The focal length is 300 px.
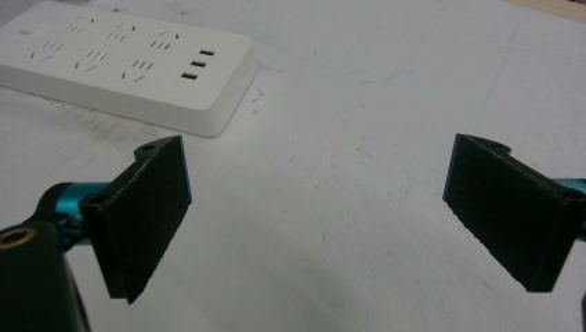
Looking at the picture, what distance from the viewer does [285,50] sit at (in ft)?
0.912

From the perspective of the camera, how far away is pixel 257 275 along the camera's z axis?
166 millimetres

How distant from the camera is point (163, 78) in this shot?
0.215 metres

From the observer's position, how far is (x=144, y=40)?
241mm

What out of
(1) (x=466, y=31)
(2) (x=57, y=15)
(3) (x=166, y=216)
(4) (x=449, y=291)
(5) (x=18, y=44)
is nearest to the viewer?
(3) (x=166, y=216)

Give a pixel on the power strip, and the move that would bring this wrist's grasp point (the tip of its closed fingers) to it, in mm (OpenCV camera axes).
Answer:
(130,65), offset (-130, -81, 112)

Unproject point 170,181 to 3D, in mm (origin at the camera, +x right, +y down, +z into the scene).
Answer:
(-36, 5, 90)

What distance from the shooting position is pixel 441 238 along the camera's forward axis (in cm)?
17.6

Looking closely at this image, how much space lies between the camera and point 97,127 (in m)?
0.229

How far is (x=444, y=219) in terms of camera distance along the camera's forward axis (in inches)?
7.20

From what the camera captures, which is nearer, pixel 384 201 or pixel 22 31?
pixel 384 201

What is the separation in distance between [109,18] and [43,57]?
62mm

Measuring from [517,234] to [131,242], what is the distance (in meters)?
0.094

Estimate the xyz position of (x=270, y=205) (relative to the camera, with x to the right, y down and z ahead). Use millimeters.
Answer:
(-14, 25, 190)

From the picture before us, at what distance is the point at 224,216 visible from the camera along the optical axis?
0.612ft

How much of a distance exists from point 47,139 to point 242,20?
0.667 ft

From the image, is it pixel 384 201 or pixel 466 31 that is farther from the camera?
pixel 466 31
